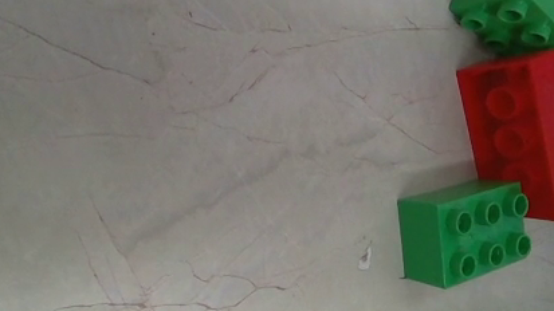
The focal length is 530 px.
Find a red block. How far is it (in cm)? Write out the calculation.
Position in the image: (515, 101)
Edge pixels: (507, 59), (539, 218)
Size in the image = √((539 − 507)² + (218 − 59)²) = 162 px
True size ≈ 6.4 cm
Depth = focal length × true size / size in the image = 530 × 6.4 / 162 = 20.9 cm
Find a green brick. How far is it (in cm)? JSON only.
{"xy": [462, 231], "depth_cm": 19.1}
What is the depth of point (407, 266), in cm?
20.5
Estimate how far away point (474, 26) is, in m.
0.212
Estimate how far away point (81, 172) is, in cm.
15.1
